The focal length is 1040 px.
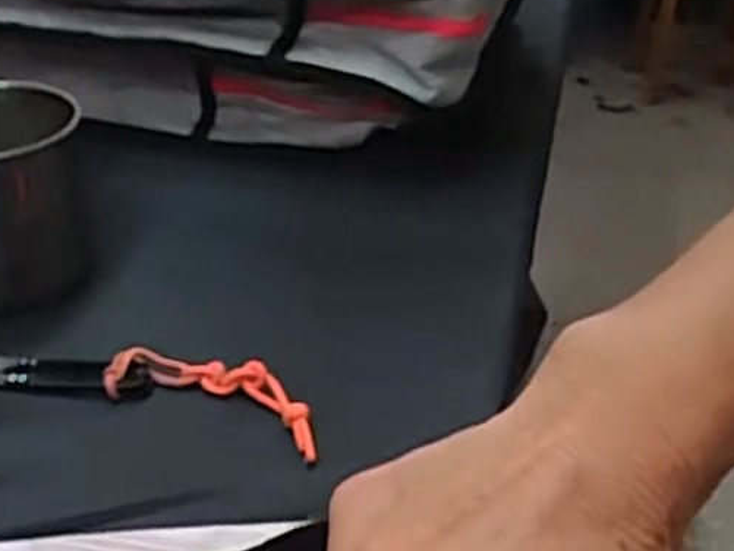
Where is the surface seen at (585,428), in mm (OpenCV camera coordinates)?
(55, 38, 266)

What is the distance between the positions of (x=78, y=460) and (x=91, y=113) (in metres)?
0.376

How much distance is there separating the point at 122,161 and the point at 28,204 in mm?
128

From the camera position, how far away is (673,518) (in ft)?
0.848

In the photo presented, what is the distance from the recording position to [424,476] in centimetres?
26.8

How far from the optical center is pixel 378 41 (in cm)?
65.9

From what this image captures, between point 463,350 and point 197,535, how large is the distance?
0.333 metres

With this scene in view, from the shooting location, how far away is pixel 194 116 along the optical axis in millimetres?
733

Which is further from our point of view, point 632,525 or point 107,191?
point 107,191

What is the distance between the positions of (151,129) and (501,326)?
0.966ft

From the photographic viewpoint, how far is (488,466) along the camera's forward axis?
0.264 metres

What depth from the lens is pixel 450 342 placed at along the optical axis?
0.635m

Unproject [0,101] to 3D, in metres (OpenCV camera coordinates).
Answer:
(-0.203, -0.096, 0.568)

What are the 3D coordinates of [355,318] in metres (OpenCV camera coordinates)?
(-0.007, 0.026, 0.632)

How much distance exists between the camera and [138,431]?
0.476m

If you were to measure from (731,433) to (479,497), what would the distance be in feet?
0.222

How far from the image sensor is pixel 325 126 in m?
0.703

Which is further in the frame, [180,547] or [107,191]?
[107,191]

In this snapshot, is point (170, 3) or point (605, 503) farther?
point (170, 3)

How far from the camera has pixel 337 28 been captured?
667 mm

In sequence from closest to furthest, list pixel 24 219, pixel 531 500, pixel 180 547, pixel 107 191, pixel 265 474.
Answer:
pixel 531 500 → pixel 180 547 → pixel 265 474 → pixel 24 219 → pixel 107 191

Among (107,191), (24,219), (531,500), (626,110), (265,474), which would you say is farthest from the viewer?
(626,110)

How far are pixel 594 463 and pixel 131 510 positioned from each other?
244 millimetres
